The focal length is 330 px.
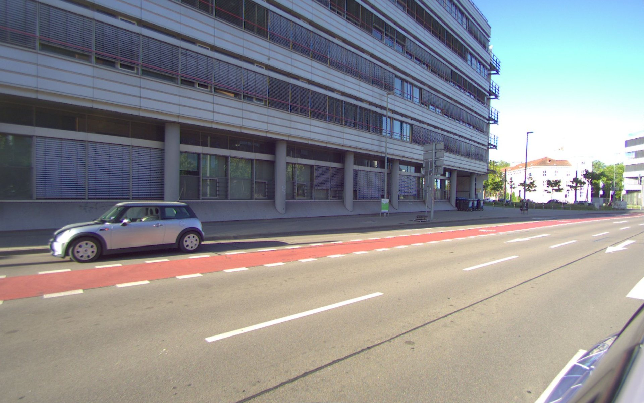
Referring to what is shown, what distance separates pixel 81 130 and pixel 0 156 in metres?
2.49

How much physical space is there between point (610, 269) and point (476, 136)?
34165 millimetres

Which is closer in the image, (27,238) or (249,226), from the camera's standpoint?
(27,238)

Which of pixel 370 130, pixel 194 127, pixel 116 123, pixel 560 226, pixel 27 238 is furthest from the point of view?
pixel 370 130

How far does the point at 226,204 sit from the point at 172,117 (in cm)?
468

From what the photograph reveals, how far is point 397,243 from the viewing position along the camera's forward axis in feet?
37.1

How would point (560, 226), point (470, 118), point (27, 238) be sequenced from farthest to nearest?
point (470, 118), point (560, 226), point (27, 238)

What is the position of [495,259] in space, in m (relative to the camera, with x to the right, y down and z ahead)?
(4.46, 1.49, 8.35)

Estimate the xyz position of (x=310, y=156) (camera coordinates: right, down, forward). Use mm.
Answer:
(-431, -2480, 20959)

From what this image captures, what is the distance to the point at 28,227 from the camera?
35.7 feet

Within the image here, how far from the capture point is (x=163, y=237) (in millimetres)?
8941

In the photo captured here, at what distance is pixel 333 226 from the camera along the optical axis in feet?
54.6

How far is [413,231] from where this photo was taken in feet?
50.8

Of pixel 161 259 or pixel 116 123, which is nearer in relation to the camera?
pixel 161 259

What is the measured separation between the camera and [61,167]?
12101 mm

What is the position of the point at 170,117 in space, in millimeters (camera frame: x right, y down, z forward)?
(-6064, -3174, 13675)

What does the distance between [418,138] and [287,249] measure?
851 inches

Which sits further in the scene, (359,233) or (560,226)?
(560,226)

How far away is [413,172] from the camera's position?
29904 millimetres

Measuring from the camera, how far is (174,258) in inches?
326

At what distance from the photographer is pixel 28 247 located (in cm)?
899

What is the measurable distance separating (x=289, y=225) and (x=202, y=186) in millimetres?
4624

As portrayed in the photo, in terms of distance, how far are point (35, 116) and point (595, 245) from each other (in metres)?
19.7
